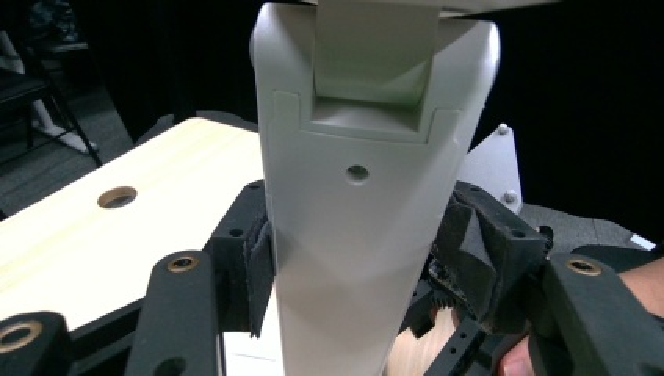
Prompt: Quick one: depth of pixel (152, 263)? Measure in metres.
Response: Roughly 0.383 metres from the viewpoint.

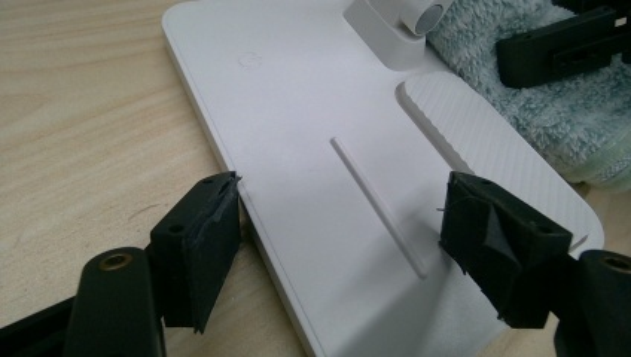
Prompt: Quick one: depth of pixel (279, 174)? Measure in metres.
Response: Roughly 0.096 metres from the viewpoint.

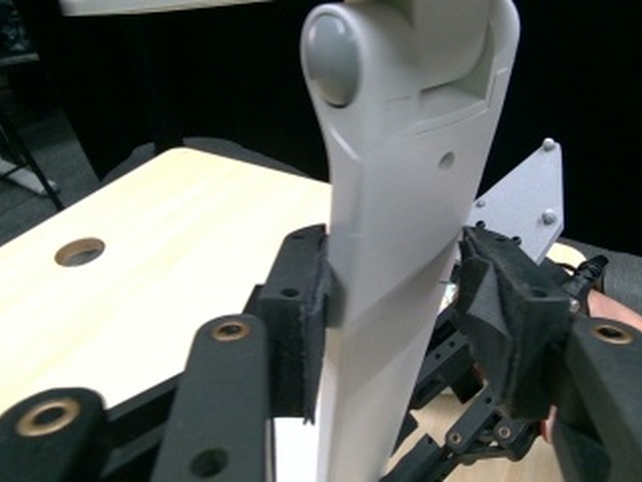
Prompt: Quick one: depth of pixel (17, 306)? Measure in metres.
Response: Roughly 0.436 metres from the viewpoint.

